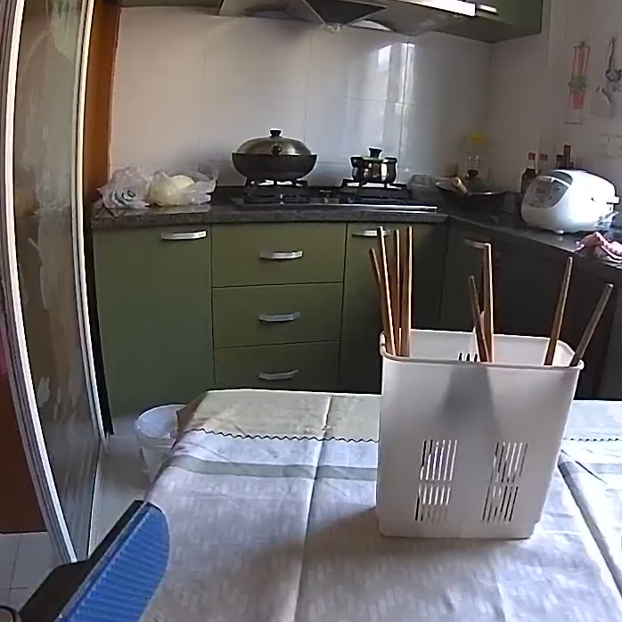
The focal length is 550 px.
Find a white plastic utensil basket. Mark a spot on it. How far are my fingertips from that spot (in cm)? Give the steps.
Where the fingertips would meet: at (392, 498), depth ≈ 13.1 cm
White plastic utensil basket: at (470, 437), depth ≈ 38.9 cm
Ahead = object depth − fingertip depth = 38.9 − 13.1 = 25.8 cm
Right of the fingertips ≈ 5.5 cm
Down from the fingertips ≈ 2.4 cm
Straight-line distance = √(ahead² + right² + down²) = √(25.8² + 5.5² + 2.4²) = 26.5 cm
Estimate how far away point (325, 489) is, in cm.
48.3
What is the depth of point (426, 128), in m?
2.39
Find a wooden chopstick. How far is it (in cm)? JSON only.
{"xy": [549, 347], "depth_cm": 42.0}
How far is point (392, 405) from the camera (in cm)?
38.0
